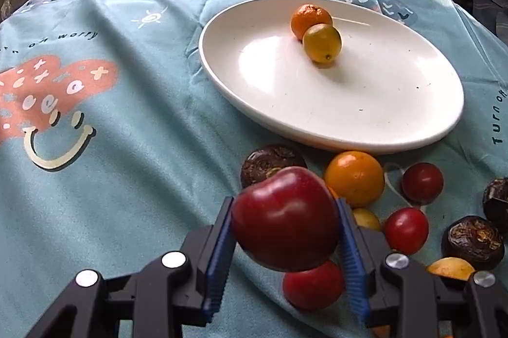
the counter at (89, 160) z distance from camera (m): 0.181
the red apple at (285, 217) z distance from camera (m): 0.091
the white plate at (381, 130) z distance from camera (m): 0.234
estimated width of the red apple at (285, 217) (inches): 1.4
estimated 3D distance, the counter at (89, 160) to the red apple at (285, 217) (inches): 6.5
